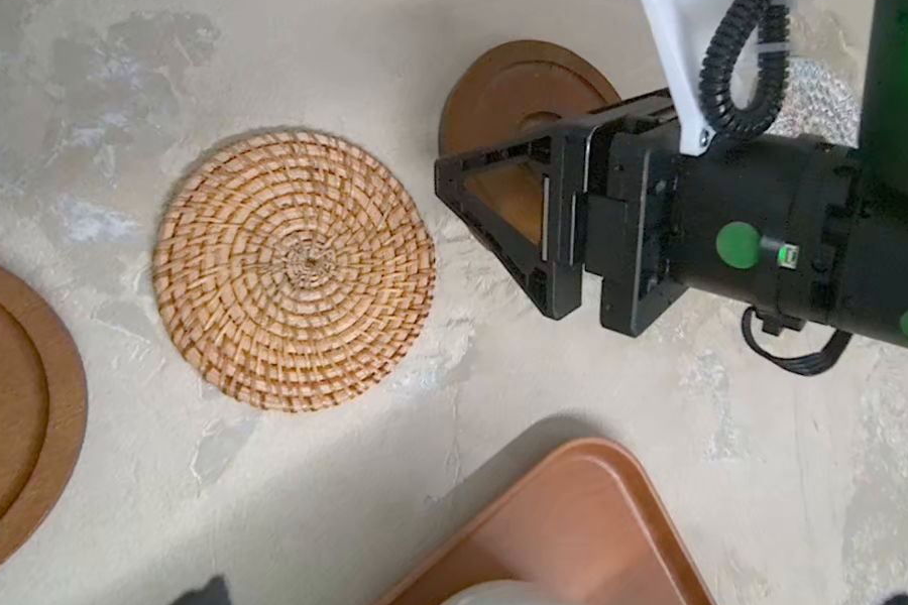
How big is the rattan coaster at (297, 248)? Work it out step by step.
Actual size ~ 10.5 cm
Edge pixels: (194, 172), (391, 369)
Size in the image = sqrt((391 - 194)**2 + (369 - 172)**2) = 279 px
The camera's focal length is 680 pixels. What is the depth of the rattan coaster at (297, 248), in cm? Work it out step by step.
Depth = focal length * actual size / size in the image = 680 * 10.5 / 279 = 25.6 cm
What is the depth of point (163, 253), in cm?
25.2
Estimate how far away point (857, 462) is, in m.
0.40
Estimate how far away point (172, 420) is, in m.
0.25
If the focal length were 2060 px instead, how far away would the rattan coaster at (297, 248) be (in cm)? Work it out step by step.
Depth = focal length * actual size / size in the image = 2060 * 10.5 / 279 = 77.5 cm
